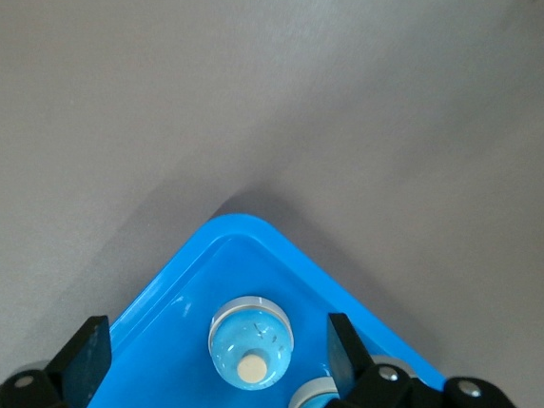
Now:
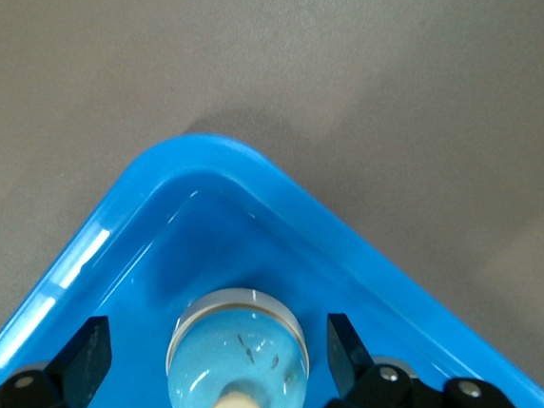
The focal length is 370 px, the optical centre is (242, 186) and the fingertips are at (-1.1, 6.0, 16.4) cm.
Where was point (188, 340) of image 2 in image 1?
[223, 326]
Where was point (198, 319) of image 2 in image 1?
[228, 314]
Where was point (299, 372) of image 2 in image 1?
[287, 345]
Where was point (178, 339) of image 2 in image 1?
[216, 325]
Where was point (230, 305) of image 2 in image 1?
[247, 306]
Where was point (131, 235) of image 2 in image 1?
[191, 267]
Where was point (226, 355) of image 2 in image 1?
[246, 335]
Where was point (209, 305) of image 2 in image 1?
[235, 306]
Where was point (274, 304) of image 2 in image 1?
[272, 306]
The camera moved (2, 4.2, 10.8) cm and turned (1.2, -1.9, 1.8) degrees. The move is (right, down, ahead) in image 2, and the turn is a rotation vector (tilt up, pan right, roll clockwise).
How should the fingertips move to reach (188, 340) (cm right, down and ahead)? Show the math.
Same point in image 1: (223, 326)
Lens distortion: small
Without the rotation = (223, 326) rotated by (-1.2, 1.9, -1.8) degrees = (240, 335)
Parallax in x = 240 − 188 = 52 px
Pixels from centre = 240 − 242 = -2 px
Depth = (focal length × move right − pixels from centre × move ahead) / parallax = (370 × 2 − (-2) × 10.8) / 52 = (740 − (-21.6)) / 52 = 761.6 / 52 = 14.6 cm
Right of the camera = (x − centre x) × depth / focal length = (188 − 242) × 14.6 / 370 = -2.1 cm
Down from the camera = (y − centre y) × depth / focal length = (340 − 186) × 14.6 / 370 = 6.1 cm
Offset = (right, down, depth) − fingertips = (-2.1, 6.1, 14.6) − (-1.1, 6.0, 16.4) = (-1.0, 0.1, -1.8) cm
Would the fingertips close on that exact spot? yes
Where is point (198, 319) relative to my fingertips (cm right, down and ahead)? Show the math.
Same point in image 1: (228, 314)
Lens distortion: small
Without the rotation = (228, 314) rotated by (-1.2, 1.9, -1.8) degrees = (244, 323)
Parallax in x = 244 − 198 = 46 px
Pixels from centre = 244 − 242 = 2 px
Depth = (focal length × move right − pixels from centre × move ahead) / parallax = (370 × 2 − 2 × 10.8) / 46 = (740 − 21.6) / 46 = 718.4 / 46 = 15.6 cm
Right of the camera = (x − centre x) × depth / focal length = (198 − 242) × 15.6 / 370 = -1.9 cm
Down from the camera = (y − centre y) × depth / focal length = (319 − 186) × 15.6 / 370 = 5.6 cm
Offset = (right, down, depth) − fingertips = (-1.9, 5.6, 15.6) − (-1.1, 6.0, 16.4) = (-0.8, -0.4, -0.8) cm
Would the fingertips close on that exact spot? yes
